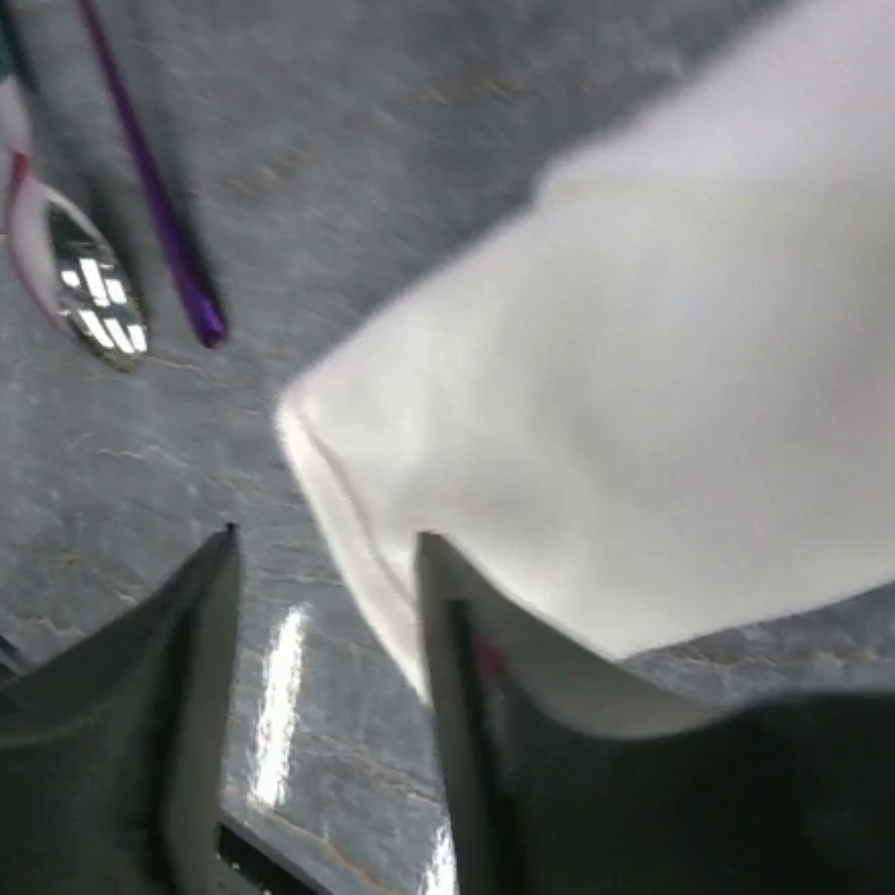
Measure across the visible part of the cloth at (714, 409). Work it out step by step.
Real size: about 9.6 cm
Edges: (615, 133), (787, 613)
Size in pixels = sqrt((787 - 615)^2 + (613 - 133)^2) = 510 px
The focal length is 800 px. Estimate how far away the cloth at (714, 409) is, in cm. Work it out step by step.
Depth = focal length * real size / size in pixels = 800 * 9.6 / 510 = 15.1 cm
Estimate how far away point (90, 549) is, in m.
0.297
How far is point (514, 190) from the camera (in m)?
0.169
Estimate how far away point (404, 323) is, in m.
0.183
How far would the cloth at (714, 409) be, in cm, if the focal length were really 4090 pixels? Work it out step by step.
Depth = focal length * real size / size in pixels = 4090 * 9.6 / 510 = 77.0 cm
